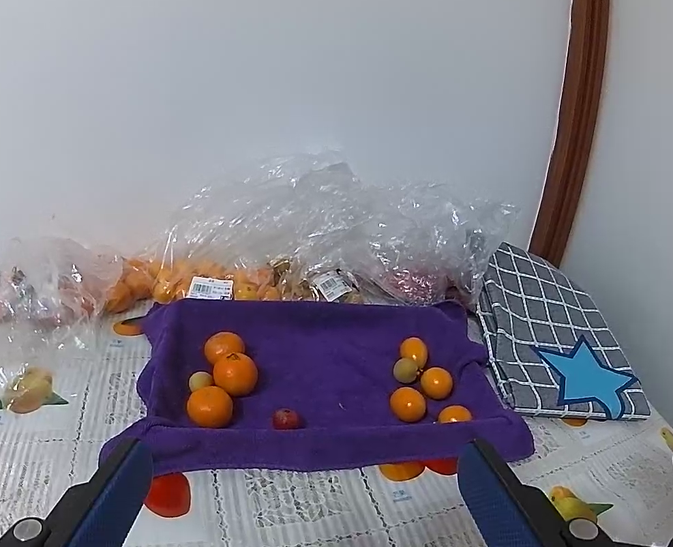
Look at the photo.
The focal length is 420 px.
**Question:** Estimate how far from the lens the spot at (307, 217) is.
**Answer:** around 59.1 cm

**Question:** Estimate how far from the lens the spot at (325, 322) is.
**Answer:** around 50.5 cm

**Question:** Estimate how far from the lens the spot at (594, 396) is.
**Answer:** around 43.1 cm

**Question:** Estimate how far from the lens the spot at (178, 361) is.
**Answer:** around 39.7 cm

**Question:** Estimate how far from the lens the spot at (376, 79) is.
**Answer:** around 58.9 cm

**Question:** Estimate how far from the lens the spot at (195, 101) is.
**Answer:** around 52.2 cm

